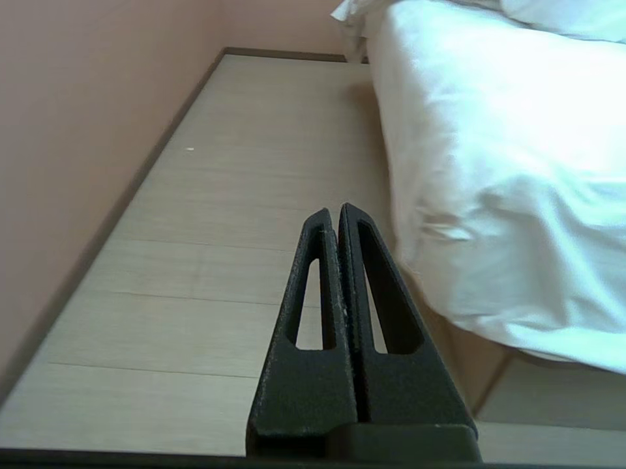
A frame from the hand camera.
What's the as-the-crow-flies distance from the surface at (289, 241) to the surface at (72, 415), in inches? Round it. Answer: 25
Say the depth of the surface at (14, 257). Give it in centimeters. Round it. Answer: 77
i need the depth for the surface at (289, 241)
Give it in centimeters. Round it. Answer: 117
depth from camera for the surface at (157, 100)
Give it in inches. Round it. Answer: 57
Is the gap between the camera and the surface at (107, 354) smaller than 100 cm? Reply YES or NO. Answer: YES
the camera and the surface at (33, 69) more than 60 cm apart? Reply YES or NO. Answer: YES
